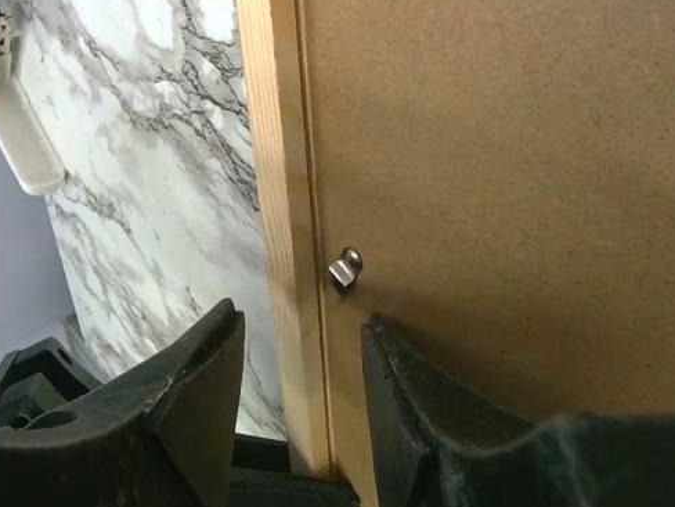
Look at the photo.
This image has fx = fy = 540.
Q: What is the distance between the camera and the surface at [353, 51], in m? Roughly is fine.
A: I'd say 0.13 m.
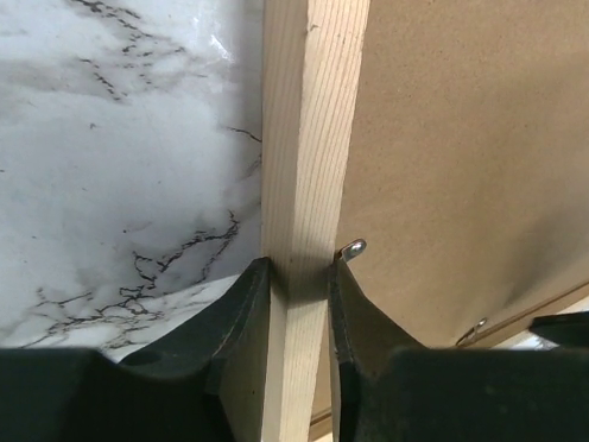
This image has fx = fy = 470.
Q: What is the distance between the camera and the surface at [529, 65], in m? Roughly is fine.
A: I'd say 0.15 m.
